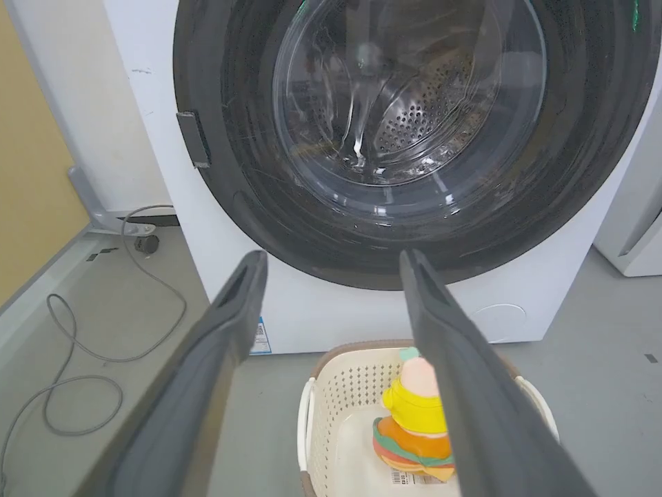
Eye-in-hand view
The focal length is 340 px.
Which lies at the greater depth: point 62,69 or point 76,244?
point 76,244
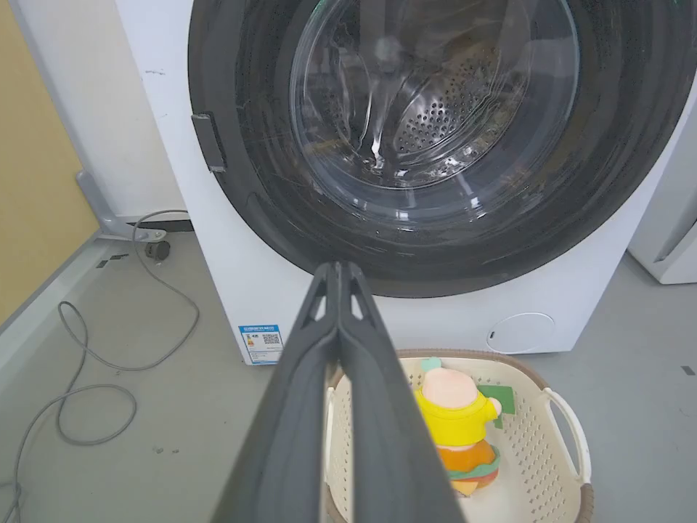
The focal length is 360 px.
Which lies at the greater depth: point 74,479 or point 655,232?
point 655,232
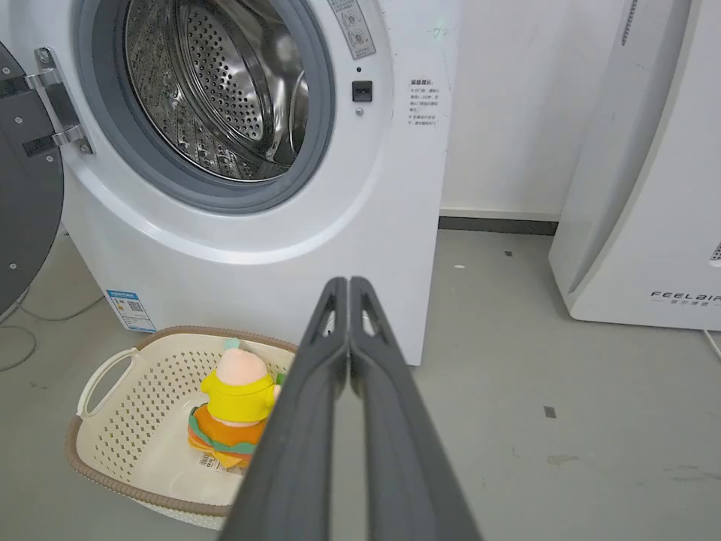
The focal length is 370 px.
Which lies at the greater depth: point 310,142 or point 583,433?
point 583,433
